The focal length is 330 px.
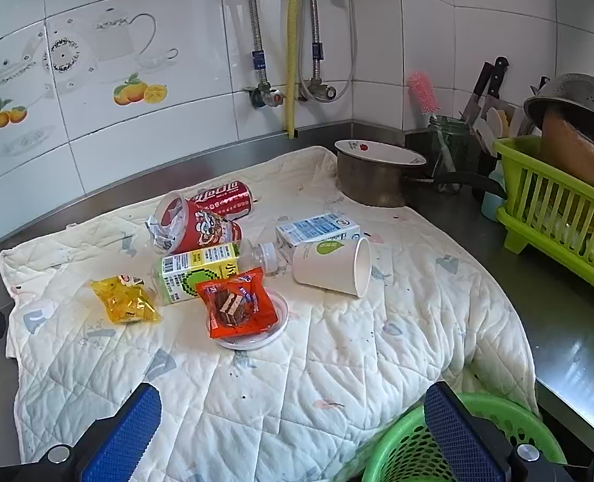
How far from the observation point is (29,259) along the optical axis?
0.44 metres

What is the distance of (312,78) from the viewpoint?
2.188 ft

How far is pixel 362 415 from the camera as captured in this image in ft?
0.88

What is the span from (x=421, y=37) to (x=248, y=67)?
15.66 inches

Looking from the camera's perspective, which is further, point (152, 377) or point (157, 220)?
point (157, 220)

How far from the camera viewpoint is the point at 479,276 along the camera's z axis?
42.2cm

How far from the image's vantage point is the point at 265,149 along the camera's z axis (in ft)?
2.25

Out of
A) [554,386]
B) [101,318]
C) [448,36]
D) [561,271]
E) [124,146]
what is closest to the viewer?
[554,386]

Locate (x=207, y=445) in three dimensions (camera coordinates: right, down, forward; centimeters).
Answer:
(-8.0, 17.9, 24.2)

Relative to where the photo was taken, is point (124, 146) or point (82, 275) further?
point (124, 146)

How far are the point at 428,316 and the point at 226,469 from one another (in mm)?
276

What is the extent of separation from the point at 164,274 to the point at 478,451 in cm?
38.3

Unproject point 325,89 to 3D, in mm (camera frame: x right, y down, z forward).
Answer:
(60, -328, 649)

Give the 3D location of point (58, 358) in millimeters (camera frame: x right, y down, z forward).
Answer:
(-315, 140, 325)

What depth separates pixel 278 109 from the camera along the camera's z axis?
69.3cm

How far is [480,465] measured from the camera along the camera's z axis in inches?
2.37

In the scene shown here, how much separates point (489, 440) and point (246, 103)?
2.264ft

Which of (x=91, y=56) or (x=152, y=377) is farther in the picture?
(x=91, y=56)

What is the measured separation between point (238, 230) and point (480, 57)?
74.1cm

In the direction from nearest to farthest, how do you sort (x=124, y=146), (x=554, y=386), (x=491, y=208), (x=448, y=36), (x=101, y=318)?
(x=554, y=386), (x=101, y=318), (x=124, y=146), (x=491, y=208), (x=448, y=36)

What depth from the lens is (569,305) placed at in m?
0.37

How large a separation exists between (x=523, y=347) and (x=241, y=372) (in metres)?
0.33

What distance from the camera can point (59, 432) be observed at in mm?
236
